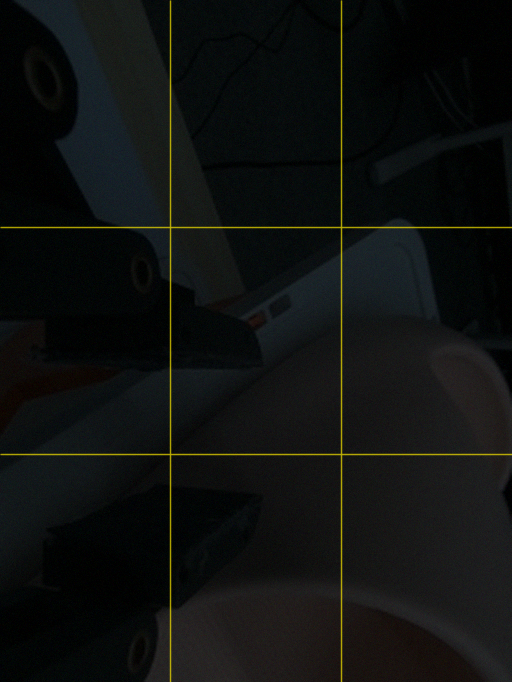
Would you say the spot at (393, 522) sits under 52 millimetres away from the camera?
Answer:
no
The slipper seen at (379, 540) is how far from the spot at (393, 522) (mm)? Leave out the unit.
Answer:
6
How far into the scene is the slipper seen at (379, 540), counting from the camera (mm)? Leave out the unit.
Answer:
101
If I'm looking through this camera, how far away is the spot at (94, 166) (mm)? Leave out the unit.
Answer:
294
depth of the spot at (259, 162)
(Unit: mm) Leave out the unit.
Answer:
1282
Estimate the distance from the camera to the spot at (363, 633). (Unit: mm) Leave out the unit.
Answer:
147
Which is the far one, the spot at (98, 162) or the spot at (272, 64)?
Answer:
spot at (272, 64)
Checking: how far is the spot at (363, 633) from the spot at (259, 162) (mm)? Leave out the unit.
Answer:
1257
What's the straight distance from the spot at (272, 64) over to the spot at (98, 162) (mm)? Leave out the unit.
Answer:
1171
